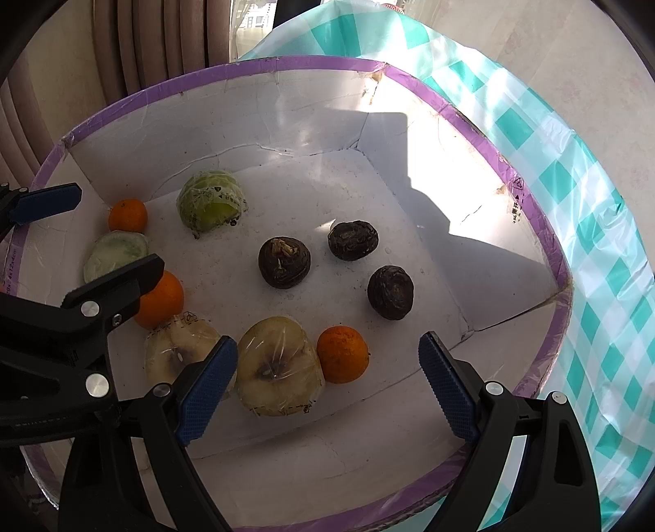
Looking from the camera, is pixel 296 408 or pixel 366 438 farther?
pixel 296 408

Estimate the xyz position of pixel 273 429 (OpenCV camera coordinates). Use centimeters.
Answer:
(-3.9, 10.9, 14.8)

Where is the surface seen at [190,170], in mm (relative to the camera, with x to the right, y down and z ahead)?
(-135, -99, 206)

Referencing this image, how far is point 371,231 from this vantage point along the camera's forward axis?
196 millimetres

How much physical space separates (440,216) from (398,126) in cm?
9.5

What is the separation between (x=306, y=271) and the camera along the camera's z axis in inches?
7.31

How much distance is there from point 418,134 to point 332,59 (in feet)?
0.334

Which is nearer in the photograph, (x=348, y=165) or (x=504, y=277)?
(x=504, y=277)

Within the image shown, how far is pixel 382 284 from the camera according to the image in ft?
0.584

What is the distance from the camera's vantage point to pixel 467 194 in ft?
0.573

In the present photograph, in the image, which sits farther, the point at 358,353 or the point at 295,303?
the point at 295,303

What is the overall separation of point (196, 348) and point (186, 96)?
0.189 meters

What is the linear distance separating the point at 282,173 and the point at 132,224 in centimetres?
15.4

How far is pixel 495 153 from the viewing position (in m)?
0.140

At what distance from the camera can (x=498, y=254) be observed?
6.37 inches

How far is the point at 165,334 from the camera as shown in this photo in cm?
13.5

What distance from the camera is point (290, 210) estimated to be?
8.82 inches
